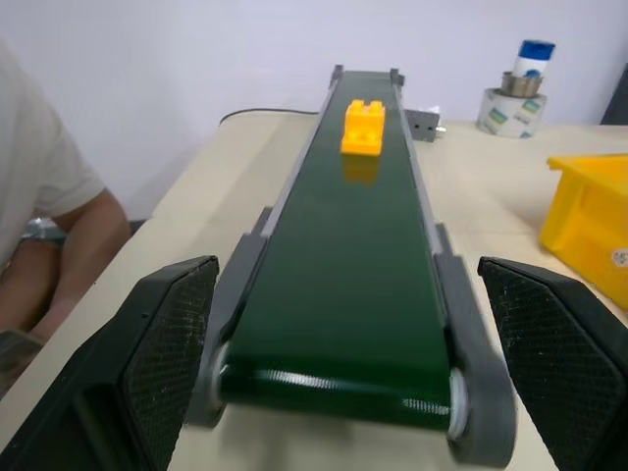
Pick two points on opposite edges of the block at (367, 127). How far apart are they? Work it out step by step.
Real span ≈ 2.9 cm
Endpoints: (344, 126), (383, 129)
Apparent span = √((383 - 344)² + (129 - 126)²) = 39 px
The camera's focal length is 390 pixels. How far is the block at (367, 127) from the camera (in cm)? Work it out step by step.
Distance from the camera = focal length · real span / apparent span = 390 · 2.9 / 39 = 29.0 cm
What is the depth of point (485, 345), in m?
0.130
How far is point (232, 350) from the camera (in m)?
0.131
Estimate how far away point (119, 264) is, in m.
0.309
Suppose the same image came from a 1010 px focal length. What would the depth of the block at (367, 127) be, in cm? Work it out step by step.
Distance from the camera = focal length · real span / apparent span = 1010 · 2.9 / 39 = 75.1 cm
